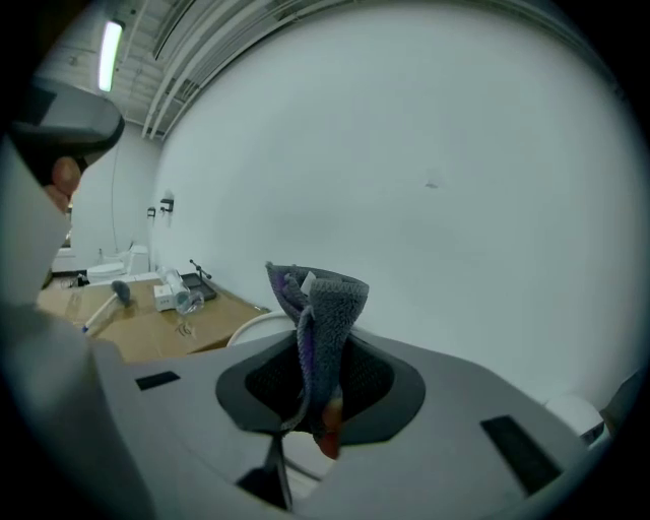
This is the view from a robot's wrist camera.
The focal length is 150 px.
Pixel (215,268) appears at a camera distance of 0.50 metres.
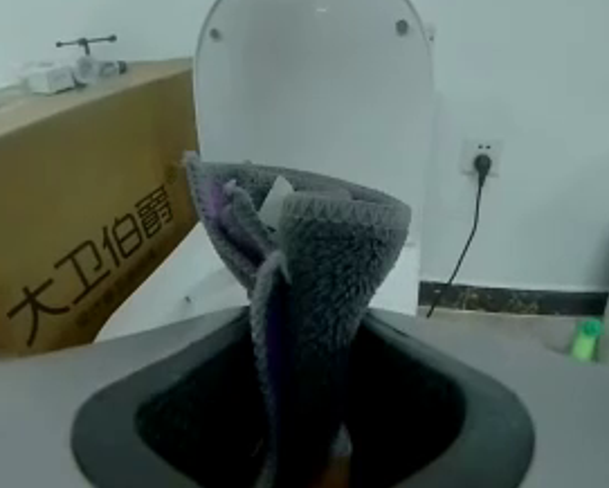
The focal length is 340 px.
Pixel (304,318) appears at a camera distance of 0.09 metres.
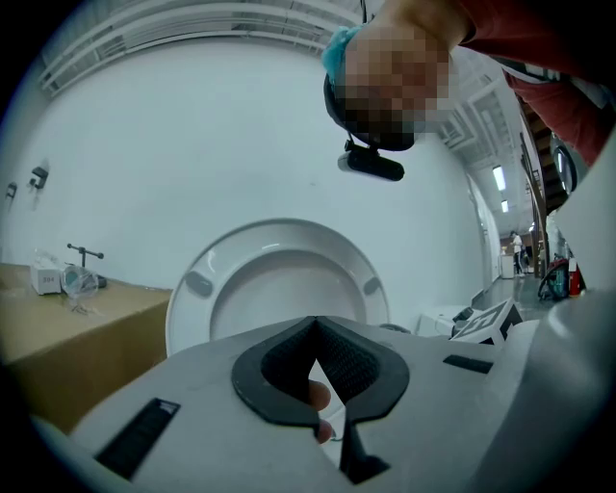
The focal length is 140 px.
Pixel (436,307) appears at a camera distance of 0.61 metres.
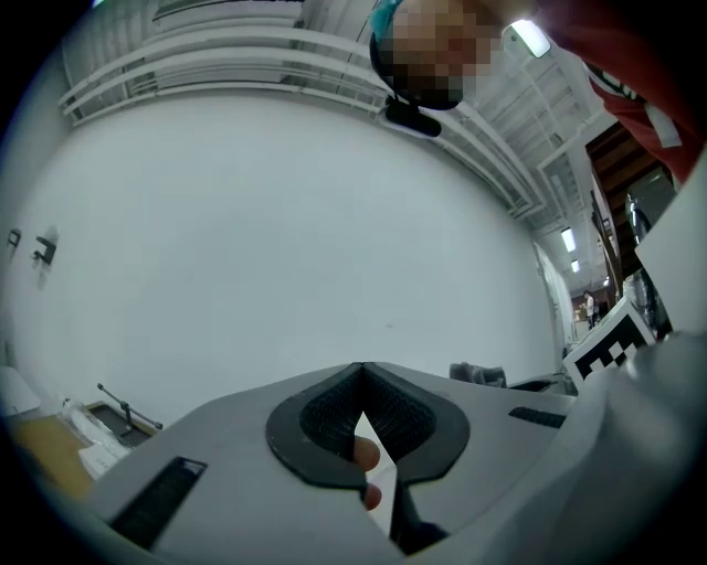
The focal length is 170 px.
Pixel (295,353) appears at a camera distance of 0.38 metres.
